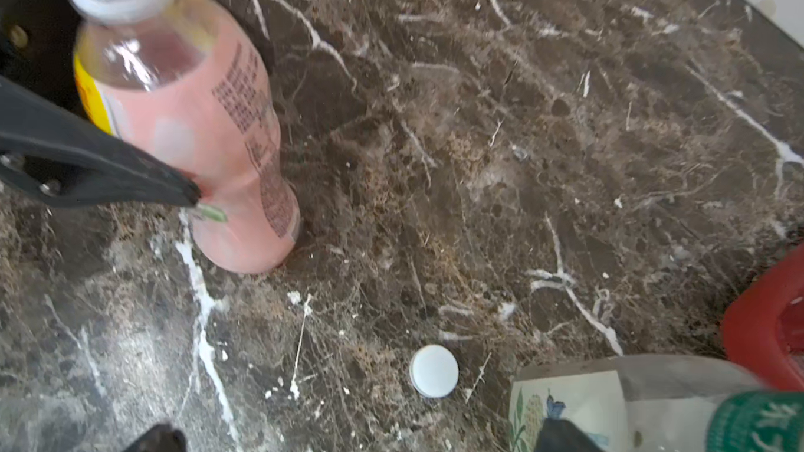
- In top-left-origin pixel coordinates, would checking whether the y of the small white cap at (431,364) is below the y of the pink bottle at (171,79) numerically return true?
= no
- Is the right half of the image free of the pink bottle at (171,79)?
= yes
- Which half of the photo would a careless crop have to discard to lose the pink bottle at (171,79), left or right?
= left
- Suppose a laser rangefinder on the camera measures both. Which reflection returns sooner, the pink bottle at (171,79) or the small white cap at (431,364)?
= the pink bottle
